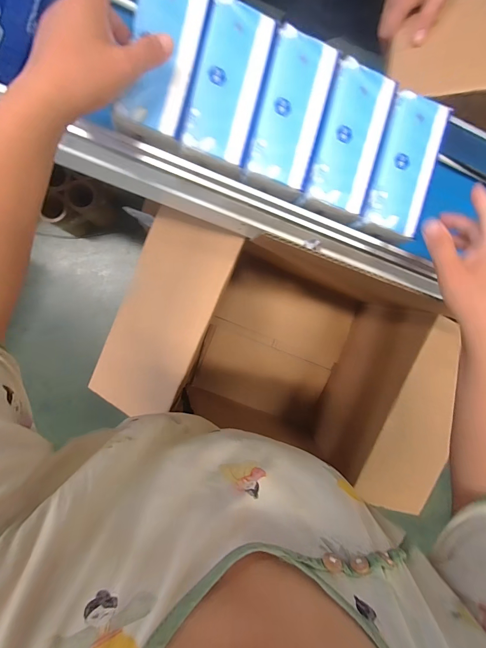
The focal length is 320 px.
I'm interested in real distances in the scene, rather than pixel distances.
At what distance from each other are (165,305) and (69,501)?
380mm

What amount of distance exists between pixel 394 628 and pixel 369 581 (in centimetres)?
2.3

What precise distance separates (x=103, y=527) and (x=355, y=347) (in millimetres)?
674

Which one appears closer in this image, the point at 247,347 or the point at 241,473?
the point at 241,473

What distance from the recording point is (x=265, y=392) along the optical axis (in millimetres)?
804

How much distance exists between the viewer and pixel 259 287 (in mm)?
771

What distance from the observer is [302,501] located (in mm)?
246

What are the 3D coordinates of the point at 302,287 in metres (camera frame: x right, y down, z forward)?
(0.146, -0.089, 0.768)

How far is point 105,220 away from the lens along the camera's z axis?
3.598 feet

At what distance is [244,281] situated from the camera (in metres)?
0.763

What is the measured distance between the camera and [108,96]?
0.799 feet

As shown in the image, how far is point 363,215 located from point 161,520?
32.0cm

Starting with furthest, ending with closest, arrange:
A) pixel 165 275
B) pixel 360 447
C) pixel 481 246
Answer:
pixel 360 447 > pixel 165 275 > pixel 481 246

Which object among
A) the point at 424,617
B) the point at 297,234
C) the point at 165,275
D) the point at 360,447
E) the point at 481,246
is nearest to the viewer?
the point at 424,617

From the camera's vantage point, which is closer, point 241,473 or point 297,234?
point 241,473

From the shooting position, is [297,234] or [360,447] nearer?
[297,234]

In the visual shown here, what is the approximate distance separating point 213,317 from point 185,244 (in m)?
0.277

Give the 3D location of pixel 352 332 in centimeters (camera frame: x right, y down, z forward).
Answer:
(27.4, 2.0, 78.5)

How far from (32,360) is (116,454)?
1.101 meters

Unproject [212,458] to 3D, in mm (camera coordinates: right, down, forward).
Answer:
(-25, 112, 264)

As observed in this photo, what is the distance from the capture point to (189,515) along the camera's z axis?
202 mm

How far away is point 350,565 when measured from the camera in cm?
20.3

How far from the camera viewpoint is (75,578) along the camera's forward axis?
0.150 metres
